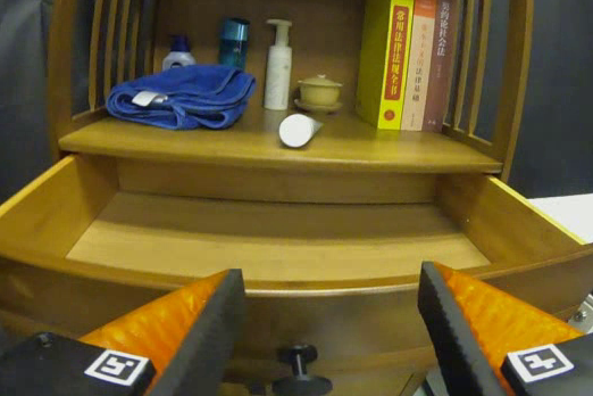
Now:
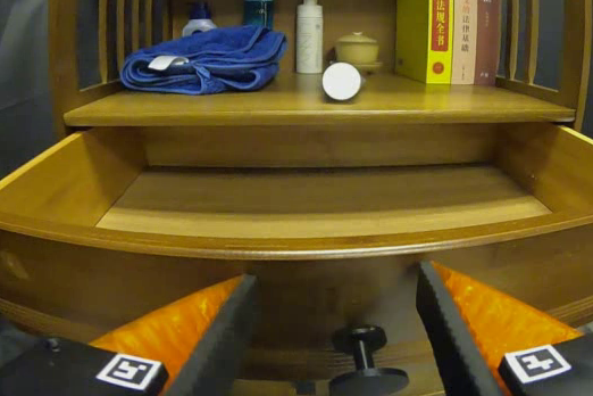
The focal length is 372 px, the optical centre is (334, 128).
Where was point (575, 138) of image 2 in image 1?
[501, 190]
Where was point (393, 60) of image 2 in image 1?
[353, 102]
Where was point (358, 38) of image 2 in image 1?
[321, 81]
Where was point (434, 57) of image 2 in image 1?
[386, 105]
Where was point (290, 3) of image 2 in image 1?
[263, 43]
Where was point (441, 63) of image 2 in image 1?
[392, 110]
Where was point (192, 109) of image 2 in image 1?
[168, 146]
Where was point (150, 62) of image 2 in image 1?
[134, 96]
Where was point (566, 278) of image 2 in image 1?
hidden
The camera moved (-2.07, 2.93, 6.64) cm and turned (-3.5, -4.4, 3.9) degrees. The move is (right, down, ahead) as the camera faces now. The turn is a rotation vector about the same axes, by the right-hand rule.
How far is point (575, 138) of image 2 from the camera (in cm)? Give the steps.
In image 1: (501, 190)
Lens distortion: too large to triangulate
Depth ≈ 33.2 cm
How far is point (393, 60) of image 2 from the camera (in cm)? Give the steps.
In image 1: (353, 102)
Lens distortion: too large to triangulate
Depth ≈ 66.6 cm
